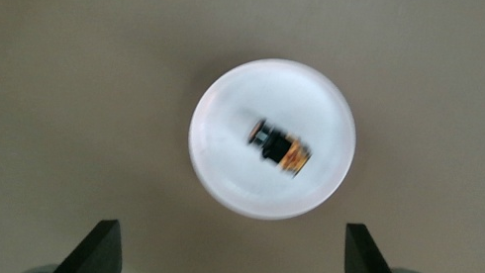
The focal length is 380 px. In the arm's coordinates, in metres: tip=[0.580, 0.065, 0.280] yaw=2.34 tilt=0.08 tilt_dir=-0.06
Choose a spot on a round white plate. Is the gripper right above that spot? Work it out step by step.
Round white plate: at (284, 92)
Going straight down, the gripper lands at: (263, 105)
Error right in the image ≈ 0.023 m
Error up in the image ≈ 0.015 m
Image right, in the arm's axes = (cos(yaw), sin(yaw)) = (cos(2.34), sin(2.34)) = (-0.696, 0.718)
Image up, in the arm's axes = (-sin(yaw), cos(yaw)) = (-0.718, -0.696)
Move = error right * image right + error up * image up = 0.023 * (-0.696, 0.718) + 0.015 * (-0.718, -0.696) = (-0.027, 0.006) m
New position = tip + move = (0.580, 0.065) + (-0.027, 0.006) = (0.553, 0.071) m
Distance to move = sqrt((-0.027)^2 + 0.006^2) = 0.028 m
Lined up (within 0.02 m)? 0.028 >= 0.02, so no
